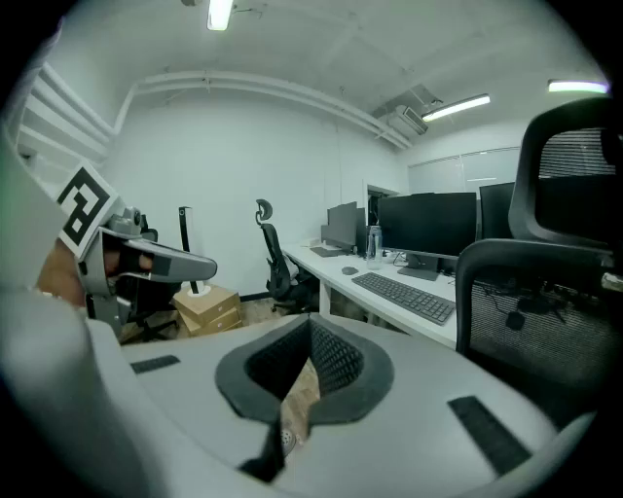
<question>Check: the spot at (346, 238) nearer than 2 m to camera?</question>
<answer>yes</answer>
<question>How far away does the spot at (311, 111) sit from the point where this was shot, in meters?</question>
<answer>approximately 1.955 m</answer>
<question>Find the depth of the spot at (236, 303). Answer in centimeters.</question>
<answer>approximately 126.2 cm</answer>
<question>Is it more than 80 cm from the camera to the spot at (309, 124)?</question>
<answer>yes</answer>
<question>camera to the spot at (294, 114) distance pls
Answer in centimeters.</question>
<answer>approximately 183.9 cm</answer>
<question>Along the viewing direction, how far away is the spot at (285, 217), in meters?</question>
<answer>approximately 1.952 m</answer>
